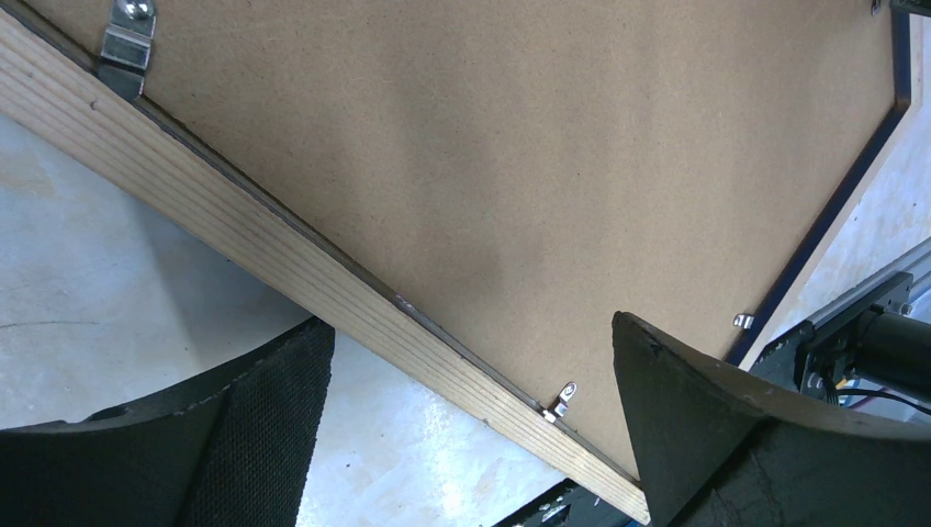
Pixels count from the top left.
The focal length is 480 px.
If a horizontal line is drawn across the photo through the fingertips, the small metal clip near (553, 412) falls below it.
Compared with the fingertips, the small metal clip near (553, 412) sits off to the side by 37 millimetres to the right.
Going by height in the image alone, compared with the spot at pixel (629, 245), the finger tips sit lower.
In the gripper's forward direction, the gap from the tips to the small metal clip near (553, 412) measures 8 millimetres.
